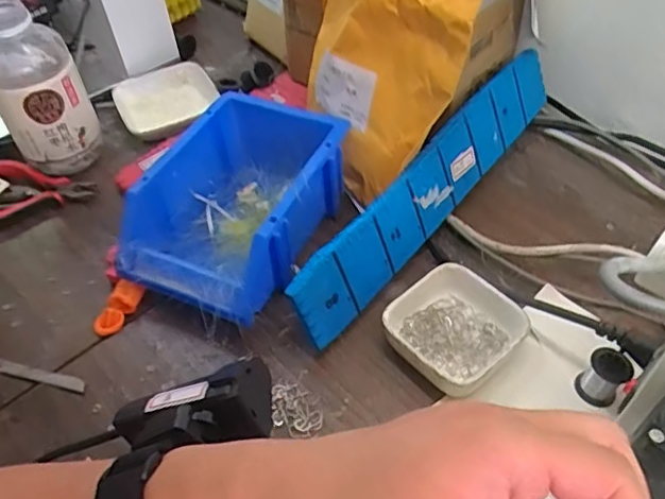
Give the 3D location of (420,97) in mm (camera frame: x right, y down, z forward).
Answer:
(67, -116, 463)

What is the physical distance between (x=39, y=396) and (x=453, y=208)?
0.35 m

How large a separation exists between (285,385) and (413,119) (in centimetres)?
22.4

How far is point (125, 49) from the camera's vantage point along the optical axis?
1.06 metres

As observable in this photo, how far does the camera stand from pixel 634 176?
1.864 ft

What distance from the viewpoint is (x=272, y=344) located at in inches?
18.12

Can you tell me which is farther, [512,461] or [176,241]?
[176,241]

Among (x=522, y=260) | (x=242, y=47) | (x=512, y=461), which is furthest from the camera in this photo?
(x=242, y=47)

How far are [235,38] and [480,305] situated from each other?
0.50 m

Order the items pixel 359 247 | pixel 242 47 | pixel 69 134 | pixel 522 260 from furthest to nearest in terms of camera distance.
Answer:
pixel 242 47, pixel 69 134, pixel 522 260, pixel 359 247

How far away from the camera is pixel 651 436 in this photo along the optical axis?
288 mm

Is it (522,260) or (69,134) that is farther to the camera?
(69,134)

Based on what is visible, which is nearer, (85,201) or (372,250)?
(372,250)

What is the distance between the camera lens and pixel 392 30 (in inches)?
17.68

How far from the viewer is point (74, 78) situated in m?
0.59

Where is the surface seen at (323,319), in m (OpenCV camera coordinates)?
(-0.007, 0.050, 0.440)

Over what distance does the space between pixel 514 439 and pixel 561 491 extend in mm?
22

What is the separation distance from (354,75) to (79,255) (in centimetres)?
28.7

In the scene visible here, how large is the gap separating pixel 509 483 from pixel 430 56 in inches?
12.71

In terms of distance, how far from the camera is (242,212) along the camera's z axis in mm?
552

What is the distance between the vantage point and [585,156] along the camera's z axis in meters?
0.59

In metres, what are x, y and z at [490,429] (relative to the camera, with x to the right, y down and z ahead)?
(0.054, 0.061, 0.207)

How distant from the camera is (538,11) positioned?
1.798 ft
